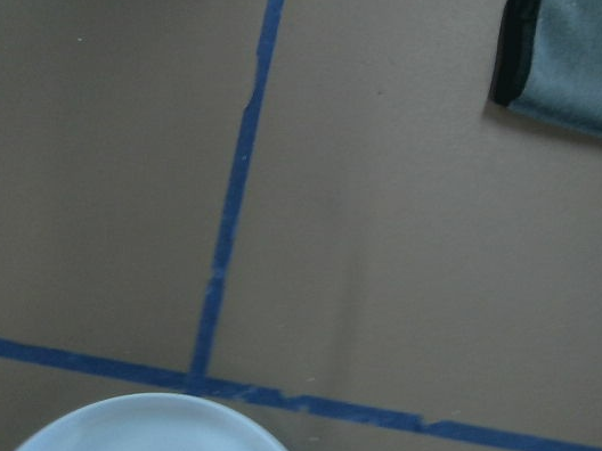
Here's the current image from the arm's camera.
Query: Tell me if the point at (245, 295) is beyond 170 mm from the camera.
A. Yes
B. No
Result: A. Yes
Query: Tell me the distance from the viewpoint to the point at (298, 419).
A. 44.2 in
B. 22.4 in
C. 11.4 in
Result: C. 11.4 in
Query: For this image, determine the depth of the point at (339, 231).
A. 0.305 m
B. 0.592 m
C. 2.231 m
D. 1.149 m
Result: A. 0.305 m
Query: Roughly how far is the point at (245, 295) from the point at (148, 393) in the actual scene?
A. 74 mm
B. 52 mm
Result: A. 74 mm
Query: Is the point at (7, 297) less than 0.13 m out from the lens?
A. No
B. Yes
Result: A. No
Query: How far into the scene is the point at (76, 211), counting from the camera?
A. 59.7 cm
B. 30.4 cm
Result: B. 30.4 cm
